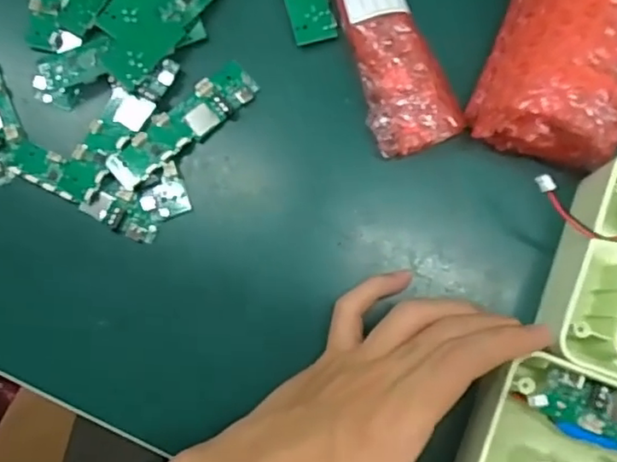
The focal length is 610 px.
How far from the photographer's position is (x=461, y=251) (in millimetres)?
336

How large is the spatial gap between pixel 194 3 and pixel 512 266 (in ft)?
0.751

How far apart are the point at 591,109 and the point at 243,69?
18.3 cm

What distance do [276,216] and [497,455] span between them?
173 mm

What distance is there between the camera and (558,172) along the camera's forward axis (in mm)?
328

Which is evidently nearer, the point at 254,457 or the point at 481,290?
the point at 254,457

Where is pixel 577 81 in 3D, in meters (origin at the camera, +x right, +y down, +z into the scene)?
(0.124, -0.069, 0.279)

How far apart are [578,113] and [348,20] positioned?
0.423ft

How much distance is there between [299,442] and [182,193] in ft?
0.494

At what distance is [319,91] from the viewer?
345 millimetres

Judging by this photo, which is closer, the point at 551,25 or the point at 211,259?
the point at 551,25

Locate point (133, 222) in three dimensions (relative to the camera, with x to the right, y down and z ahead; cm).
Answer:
(-9.7, -0.5, 33.8)

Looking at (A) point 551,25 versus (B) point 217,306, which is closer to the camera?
(A) point 551,25

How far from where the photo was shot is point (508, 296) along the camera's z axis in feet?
1.093

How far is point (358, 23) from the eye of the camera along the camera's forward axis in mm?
327

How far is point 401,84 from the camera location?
1.053ft

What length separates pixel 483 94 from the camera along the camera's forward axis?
312mm

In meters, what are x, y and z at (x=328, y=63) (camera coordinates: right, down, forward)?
(0.011, -0.095, 0.345)

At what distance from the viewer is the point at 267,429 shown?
0.947 ft

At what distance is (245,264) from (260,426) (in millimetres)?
89

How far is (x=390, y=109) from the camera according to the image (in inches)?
12.77
